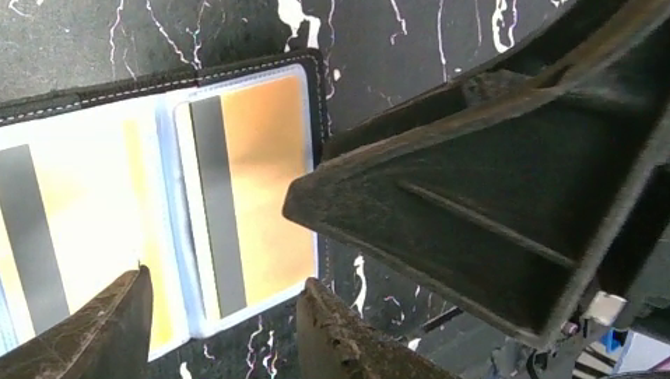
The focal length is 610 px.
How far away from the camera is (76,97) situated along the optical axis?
0.590ft

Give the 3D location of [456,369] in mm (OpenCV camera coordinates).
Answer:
(73, 111, 385)

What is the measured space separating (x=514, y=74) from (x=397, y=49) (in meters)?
0.079

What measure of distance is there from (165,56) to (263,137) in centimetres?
4.8

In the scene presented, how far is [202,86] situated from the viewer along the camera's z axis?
0.691 feet

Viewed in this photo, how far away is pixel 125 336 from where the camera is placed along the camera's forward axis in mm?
109

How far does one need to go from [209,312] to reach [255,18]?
11.2 cm

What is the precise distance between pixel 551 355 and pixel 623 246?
305 mm

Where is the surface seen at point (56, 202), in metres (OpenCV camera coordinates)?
(-0.086, 0.004, 0.176)

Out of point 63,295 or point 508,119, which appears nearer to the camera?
point 508,119

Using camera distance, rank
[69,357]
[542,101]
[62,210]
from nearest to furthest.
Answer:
[69,357] < [542,101] < [62,210]

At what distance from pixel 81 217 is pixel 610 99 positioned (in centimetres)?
14.8

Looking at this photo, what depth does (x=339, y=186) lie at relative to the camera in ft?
0.585

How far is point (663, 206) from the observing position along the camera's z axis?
0.516 ft

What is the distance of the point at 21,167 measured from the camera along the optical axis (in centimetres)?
16.6

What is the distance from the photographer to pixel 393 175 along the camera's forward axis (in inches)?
6.82

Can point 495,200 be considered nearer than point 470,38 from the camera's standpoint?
Yes

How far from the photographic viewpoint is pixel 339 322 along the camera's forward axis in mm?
111

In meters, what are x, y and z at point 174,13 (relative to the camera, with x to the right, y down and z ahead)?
(-0.054, -0.059, 0.200)

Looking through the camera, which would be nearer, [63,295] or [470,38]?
[63,295]

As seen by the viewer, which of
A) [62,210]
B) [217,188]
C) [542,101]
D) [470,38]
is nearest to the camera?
[542,101]

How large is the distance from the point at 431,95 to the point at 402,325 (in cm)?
15.3

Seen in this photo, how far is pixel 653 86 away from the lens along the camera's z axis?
145 millimetres
